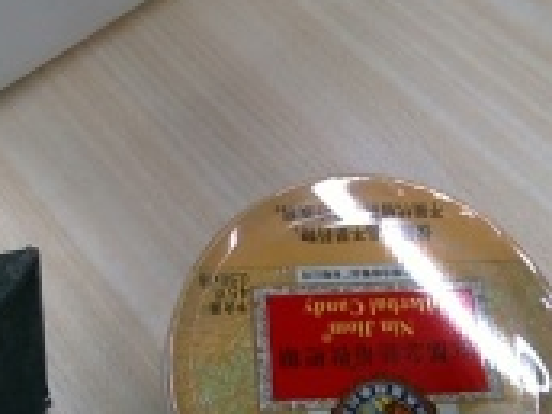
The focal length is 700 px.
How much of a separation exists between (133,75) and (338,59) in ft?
0.162

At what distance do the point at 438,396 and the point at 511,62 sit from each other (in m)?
0.096

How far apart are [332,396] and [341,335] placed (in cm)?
1.0

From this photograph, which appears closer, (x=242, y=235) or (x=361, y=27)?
(x=242, y=235)

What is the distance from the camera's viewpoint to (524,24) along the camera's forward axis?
18.2 cm

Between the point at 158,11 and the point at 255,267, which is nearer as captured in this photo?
the point at 255,267

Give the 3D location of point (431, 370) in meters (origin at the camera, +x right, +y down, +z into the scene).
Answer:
(0.025, 0.027, 0.116)

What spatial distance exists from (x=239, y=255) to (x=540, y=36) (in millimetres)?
106

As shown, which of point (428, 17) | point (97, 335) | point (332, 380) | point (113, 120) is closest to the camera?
point (332, 380)

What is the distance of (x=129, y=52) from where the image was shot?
16.7 centimetres

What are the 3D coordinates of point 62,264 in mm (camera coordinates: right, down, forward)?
(-45, 12, 143)

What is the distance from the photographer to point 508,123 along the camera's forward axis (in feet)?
0.553

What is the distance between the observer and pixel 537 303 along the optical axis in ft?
0.403

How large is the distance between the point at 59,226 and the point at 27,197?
0.40 inches

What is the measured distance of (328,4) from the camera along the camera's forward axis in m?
0.179

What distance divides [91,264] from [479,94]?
9.9 centimetres

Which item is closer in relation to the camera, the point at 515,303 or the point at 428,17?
the point at 515,303

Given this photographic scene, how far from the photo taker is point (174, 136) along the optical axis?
0.159 m

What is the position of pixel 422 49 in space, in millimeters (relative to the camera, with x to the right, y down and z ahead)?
(35, -38, 175)

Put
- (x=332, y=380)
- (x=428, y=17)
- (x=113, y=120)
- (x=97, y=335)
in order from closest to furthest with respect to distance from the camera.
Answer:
(x=332, y=380) → (x=97, y=335) → (x=113, y=120) → (x=428, y=17)

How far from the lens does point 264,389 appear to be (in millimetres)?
112

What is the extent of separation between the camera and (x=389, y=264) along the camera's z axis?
123 millimetres

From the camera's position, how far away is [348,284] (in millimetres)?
121
